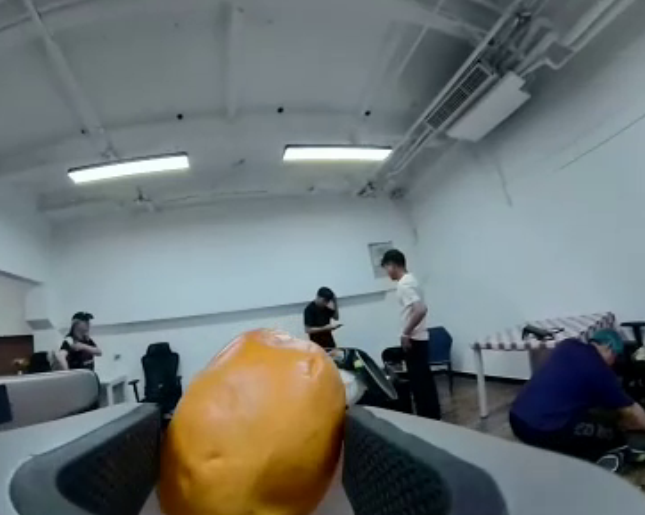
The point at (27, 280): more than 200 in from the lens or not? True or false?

False.

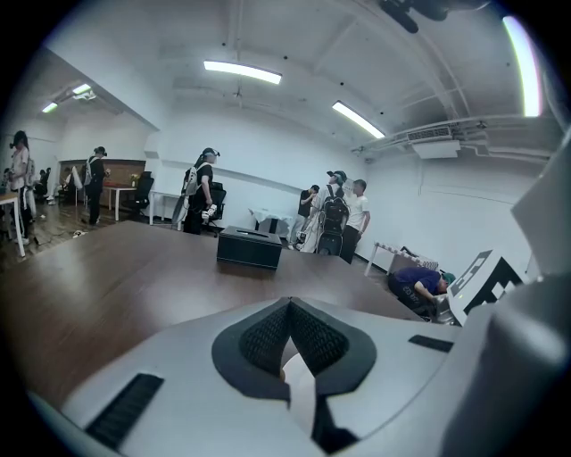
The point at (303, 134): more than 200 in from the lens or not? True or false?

False.

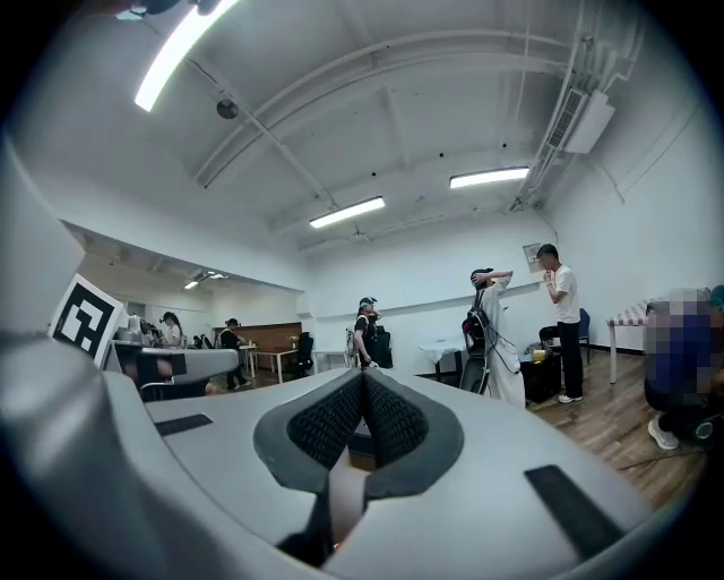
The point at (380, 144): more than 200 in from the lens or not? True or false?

False.

